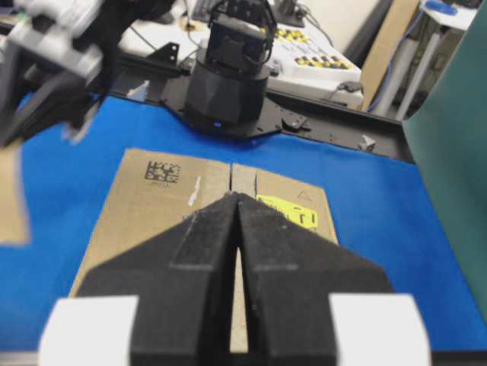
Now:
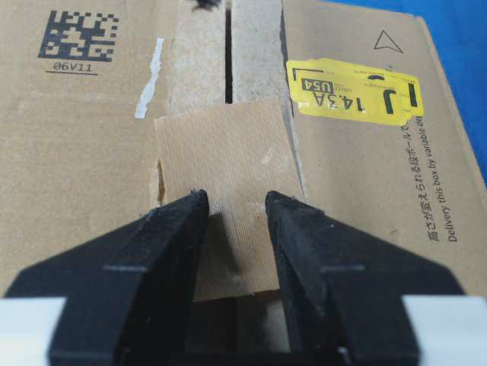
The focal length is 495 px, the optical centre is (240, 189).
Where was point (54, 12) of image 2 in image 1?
[150, 161]
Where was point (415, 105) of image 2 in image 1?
[314, 222]
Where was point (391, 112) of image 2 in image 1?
[302, 222]
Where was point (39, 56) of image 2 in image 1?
[144, 178]
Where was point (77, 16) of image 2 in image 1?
[161, 164]
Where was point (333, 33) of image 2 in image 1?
[279, 187]
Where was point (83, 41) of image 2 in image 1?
[164, 174]
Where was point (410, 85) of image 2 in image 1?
[312, 214]
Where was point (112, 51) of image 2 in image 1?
[177, 179]
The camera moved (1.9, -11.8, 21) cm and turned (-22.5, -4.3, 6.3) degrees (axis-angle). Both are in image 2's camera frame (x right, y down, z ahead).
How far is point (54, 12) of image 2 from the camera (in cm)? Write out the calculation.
Same point in image 1: (150, 161)
Lens distortion: small
With the camera's turn undone = (150, 161) rotated by (22.5, 4.3, -6.3) degrees = (167, -38)
Parallax in x = 167 - 54 = 113 px
Pixels from centre = 167 - 240 = -73 px
Depth = (focal length * move right - pixels from centre * move ahead) / parallax = (495 * 1.9 - (-73) * 21) / 113 = (940.5 - (-1533)) / 113 = 2473.5 / 113 = 21.9 cm
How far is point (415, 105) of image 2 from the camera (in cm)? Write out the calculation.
Same point in image 1: (314, 222)
Lens distortion: small
With the camera's turn undone = (314, 222) rotated by (22.5, 4.3, -6.3) degrees = (350, 9)
Parallax in y = 9 - 105 = -96 px
Pixels from centre = 9 - 189 = -180 px
Depth = (focal length * move down - pixels from centre * move ahead) / parallax = (495 * (-11.8) - (-180) * 21) / (-96) = (-5841 - (-3780)) / (-96) = -2061 / (-96) = 21.5 cm
